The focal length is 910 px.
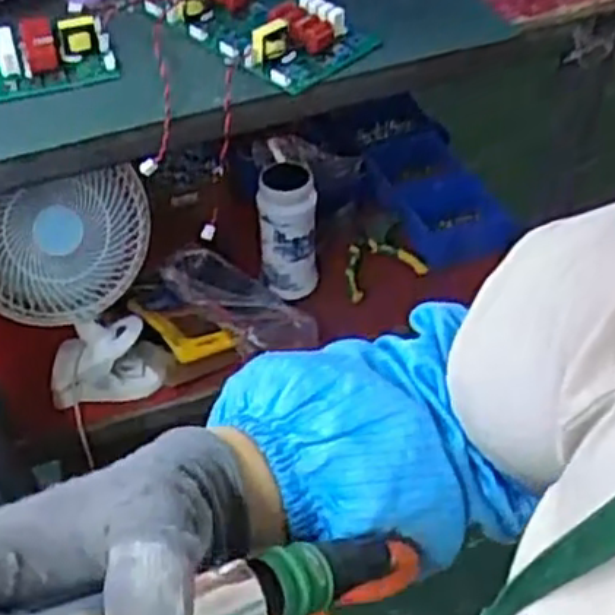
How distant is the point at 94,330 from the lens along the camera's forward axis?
1.054 meters

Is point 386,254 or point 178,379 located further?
point 386,254

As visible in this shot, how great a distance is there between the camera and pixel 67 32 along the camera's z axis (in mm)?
823

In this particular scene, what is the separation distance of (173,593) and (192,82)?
645mm

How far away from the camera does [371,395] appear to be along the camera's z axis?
368mm

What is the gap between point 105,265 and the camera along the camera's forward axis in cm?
96.0

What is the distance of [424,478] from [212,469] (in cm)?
9.0

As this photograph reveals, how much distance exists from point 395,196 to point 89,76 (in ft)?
1.839

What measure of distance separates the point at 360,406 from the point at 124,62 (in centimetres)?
55.8

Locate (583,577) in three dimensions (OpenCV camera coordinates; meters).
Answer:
(0.078, 0.077, 0.264)

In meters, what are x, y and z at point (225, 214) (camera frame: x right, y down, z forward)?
(-0.121, -0.138, 1.335)

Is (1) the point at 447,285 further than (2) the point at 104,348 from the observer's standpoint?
Yes

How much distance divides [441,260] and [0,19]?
0.644 metres

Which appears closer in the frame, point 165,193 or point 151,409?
point 151,409

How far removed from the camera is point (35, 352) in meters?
1.079

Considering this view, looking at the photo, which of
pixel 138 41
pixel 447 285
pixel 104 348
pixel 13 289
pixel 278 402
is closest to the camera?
pixel 278 402

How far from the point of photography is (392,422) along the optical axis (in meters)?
0.365

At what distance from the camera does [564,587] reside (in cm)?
27.0

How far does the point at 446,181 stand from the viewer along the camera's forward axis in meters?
1.315

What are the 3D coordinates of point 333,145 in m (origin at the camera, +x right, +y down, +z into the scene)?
(0.037, -0.231, 1.306)

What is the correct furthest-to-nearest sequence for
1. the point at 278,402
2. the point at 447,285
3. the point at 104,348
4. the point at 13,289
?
the point at 447,285, the point at 104,348, the point at 13,289, the point at 278,402

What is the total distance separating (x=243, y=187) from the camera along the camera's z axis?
4.359 feet

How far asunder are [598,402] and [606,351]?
0.62 inches
